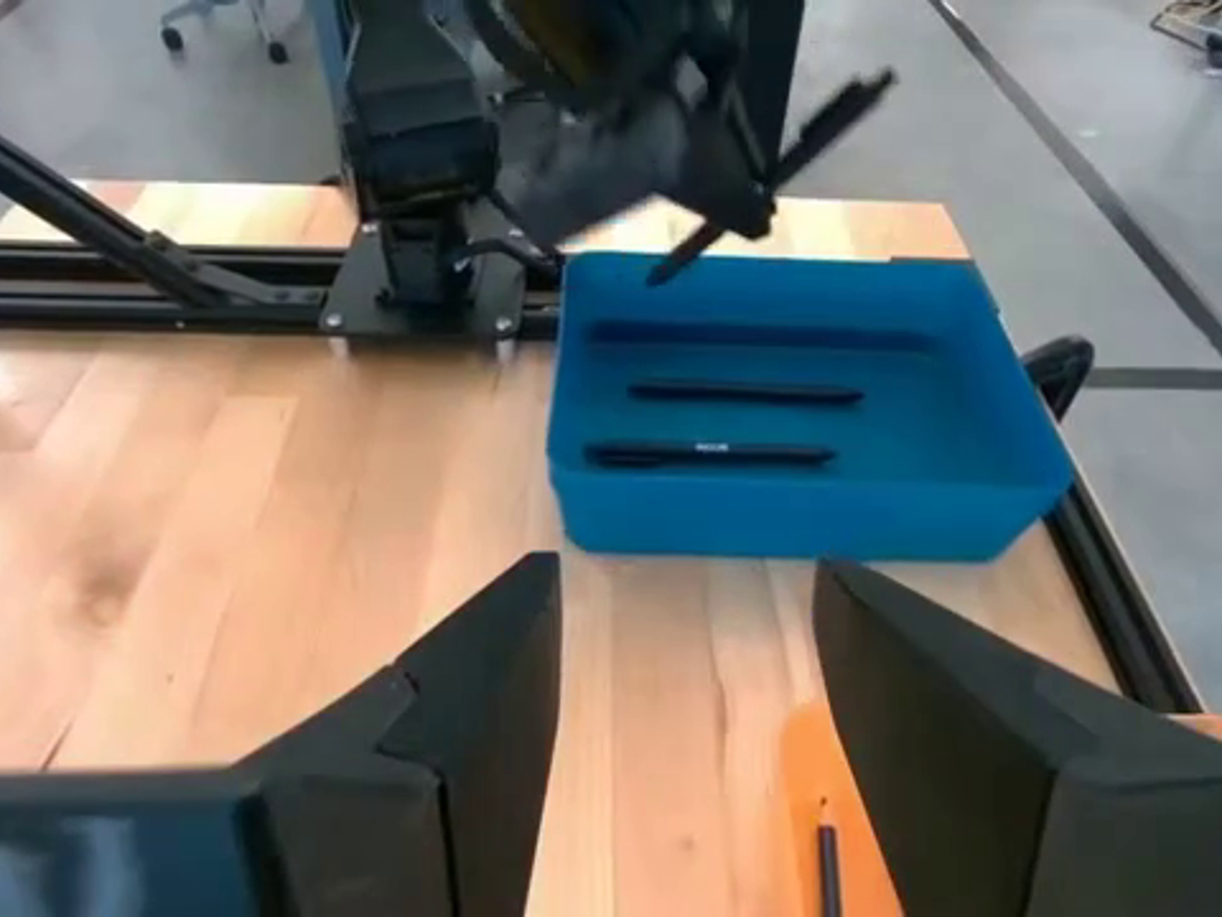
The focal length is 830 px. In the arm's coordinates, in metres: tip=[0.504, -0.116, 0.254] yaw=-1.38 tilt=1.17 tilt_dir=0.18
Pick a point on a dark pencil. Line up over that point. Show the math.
Dark pencil: at (826, 826)
Going straight down, the gripper lands: below the picture
Error right in the picture ≈ 0.081 m
Error up in the picture ≈ 0.074 m
Picture right, in the arm's axes = (cos(yaw), sin(yaw)) = (cos(-1.38), sin(-1.38)) = (0.190, -0.982)
Picture up, in the arm's axes = (-sin(yaw), cos(yaw)) = (0.982, 0.190)
Move = error right × picture right + error up × picture up = 0.081 × (0.190, -0.982) + 0.074 × (0.982, 0.190) = (0.088, -0.065) m
Goal = tip + move = (0.504, -0.116) + (0.088, -0.065) = (0.592, -0.181) m
Length of the move = √(0.088² + (-0.065)²) = 0.109 m
Lined up before moving (within 0.02 m)? 0.109 ≥ 0.02, so no
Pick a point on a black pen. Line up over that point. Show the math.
Black pen: at (617, 454)
Going straight down, the gripper lands: below the picture
Error right in the picture ≈ -0.007 m
Error up in the picture ≈ 0.279 m
Picture right, in the arm's axes = (cos(yaw), sin(yaw)) = (cos(-1.38), sin(-1.38)) = (0.190, -0.982)
Picture up, in the arm's axes = (-sin(yaw), cos(yaw)) = (0.982, 0.190)
Move = error right × picture right + error up × picture up = -0.007 × (0.190, -0.982) + 0.279 × (0.982, 0.190) = (0.273, 0.060) m
Goal = tip + move = (0.504, -0.116) + (0.273, 0.060) = (0.777, -0.056) m
Length of the move = √(0.273² + 0.060²) = 0.280 m
Lined up before moving (within 0.02 m)? 0.280 ≥ 0.02, so no
